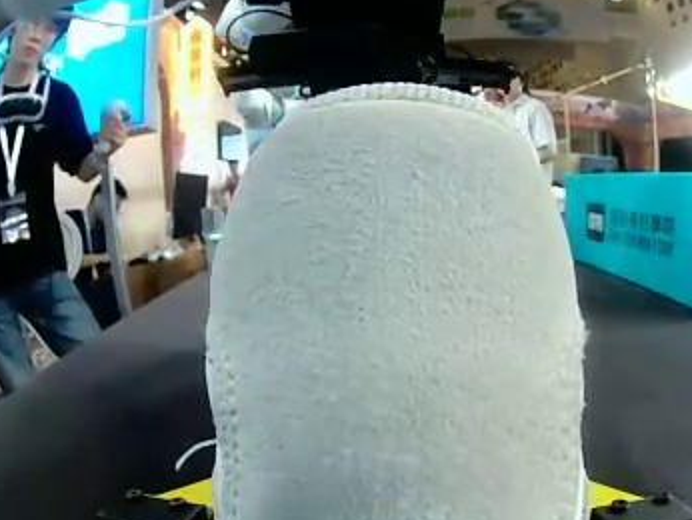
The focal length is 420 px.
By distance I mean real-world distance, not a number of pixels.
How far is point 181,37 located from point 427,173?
5584 millimetres

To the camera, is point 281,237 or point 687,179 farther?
point 687,179

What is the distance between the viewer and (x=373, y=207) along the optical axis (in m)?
0.06

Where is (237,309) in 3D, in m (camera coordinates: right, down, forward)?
(-0.017, 0.007, 0.065)

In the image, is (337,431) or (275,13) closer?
(337,431)

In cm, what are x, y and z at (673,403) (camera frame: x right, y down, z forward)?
(18.3, 7.5, 17.3)

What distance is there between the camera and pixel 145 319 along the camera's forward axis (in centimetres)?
46.2

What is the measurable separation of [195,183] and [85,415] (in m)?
1.93

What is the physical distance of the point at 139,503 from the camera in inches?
2.93

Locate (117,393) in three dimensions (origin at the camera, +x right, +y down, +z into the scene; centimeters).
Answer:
(-16.9, 8.8, 26.1)

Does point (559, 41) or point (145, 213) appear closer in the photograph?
point (145, 213)

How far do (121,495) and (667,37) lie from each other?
6.93 metres

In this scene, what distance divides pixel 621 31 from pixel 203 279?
22.216 ft

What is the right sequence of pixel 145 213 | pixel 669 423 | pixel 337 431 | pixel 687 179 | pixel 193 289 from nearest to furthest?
pixel 337 431 → pixel 669 423 → pixel 687 179 → pixel 193 289 → pixel 145 213

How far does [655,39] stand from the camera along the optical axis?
426.0cm

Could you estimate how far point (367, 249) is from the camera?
61 millimetres

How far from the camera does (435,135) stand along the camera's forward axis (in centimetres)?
6.5

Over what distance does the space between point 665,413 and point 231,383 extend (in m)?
0.22

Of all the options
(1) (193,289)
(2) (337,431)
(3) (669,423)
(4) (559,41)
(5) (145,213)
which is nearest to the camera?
(2) (337,431)

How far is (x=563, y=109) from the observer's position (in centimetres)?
568.9

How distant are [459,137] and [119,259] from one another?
158.2cm

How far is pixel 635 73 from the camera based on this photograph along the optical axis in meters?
4.68

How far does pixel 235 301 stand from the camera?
6.5 cm
